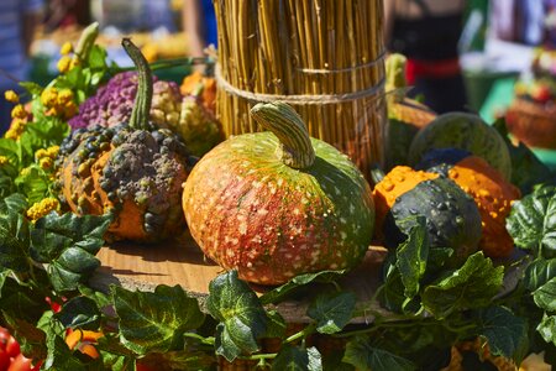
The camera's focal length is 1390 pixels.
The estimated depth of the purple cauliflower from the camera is 180 cm.
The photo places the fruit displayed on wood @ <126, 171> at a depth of 164 cm.
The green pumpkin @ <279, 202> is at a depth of 154 cm.
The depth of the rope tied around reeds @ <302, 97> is 171 cm.
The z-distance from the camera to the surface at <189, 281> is 158 cm.
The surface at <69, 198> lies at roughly 168 cm from the camera.
